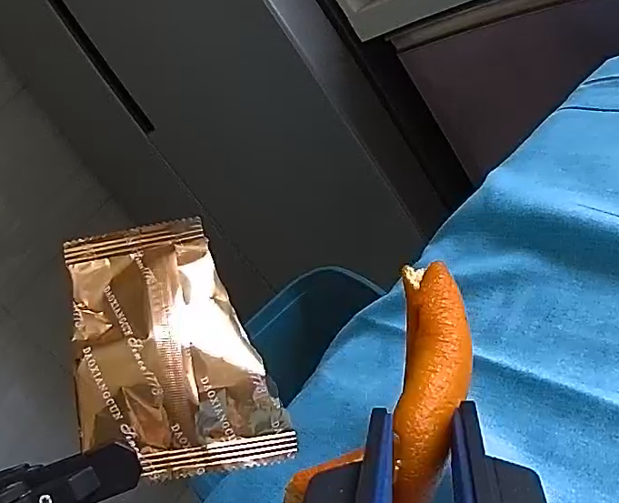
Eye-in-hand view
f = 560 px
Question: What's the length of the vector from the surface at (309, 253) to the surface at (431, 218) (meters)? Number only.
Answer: 0.285

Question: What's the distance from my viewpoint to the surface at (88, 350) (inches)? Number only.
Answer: 8.1

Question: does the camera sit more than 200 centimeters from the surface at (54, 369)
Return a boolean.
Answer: False

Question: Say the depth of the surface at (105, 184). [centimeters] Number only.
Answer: 141.0

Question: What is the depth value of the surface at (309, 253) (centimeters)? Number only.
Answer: 102.8

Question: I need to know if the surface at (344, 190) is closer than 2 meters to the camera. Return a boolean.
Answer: True

